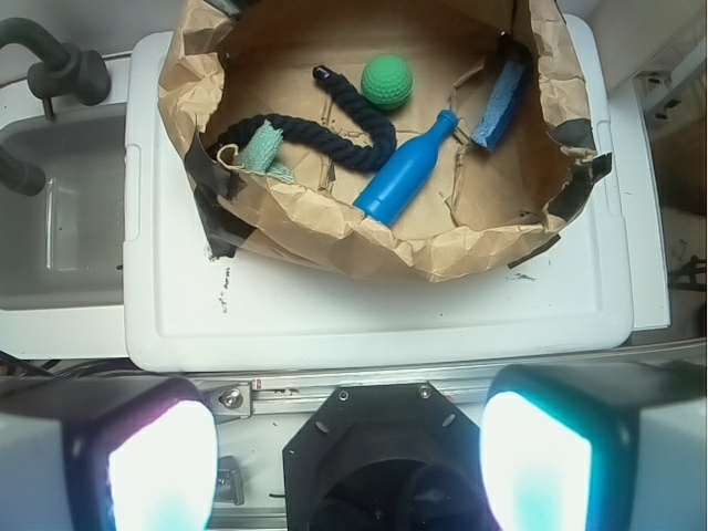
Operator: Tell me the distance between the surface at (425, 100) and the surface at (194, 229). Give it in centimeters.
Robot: 21.7 cm
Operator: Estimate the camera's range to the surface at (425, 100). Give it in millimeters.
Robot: 293 mm
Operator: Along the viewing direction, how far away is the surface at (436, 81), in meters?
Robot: 0.294 m
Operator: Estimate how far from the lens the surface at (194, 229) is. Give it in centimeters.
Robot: 29.8 cm
